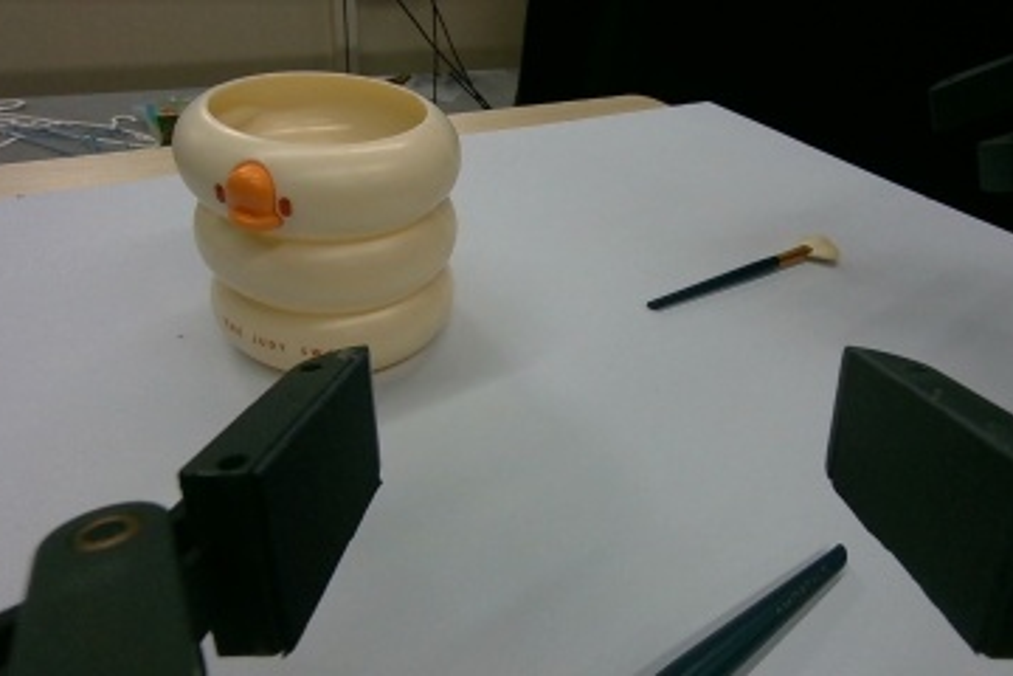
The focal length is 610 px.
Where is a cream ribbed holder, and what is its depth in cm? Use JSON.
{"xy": [316, 153], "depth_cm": 19.7}
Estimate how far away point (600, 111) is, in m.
0.652
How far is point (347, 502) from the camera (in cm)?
8.8
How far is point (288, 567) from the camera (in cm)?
7.0
